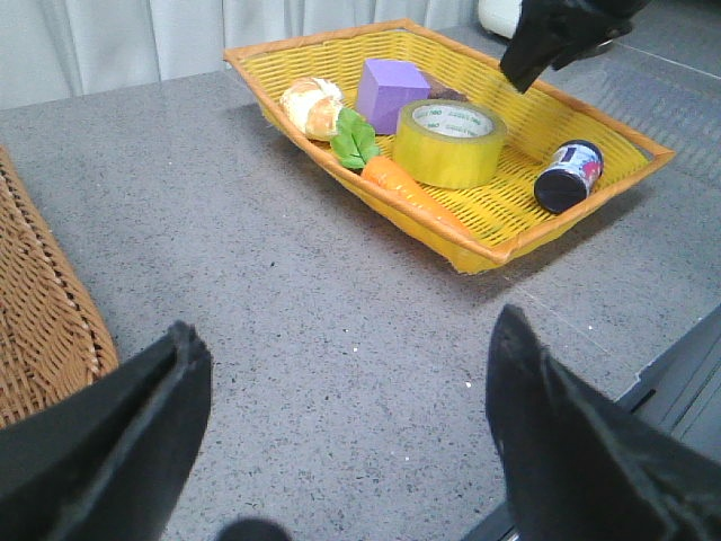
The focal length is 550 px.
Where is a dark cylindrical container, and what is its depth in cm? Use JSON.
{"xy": [567, 175], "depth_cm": 49.9}
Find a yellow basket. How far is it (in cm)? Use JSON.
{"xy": [518, 204], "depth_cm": 53.9}
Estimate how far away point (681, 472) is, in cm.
6.8
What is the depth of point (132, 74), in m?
0.695
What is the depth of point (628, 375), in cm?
38.9
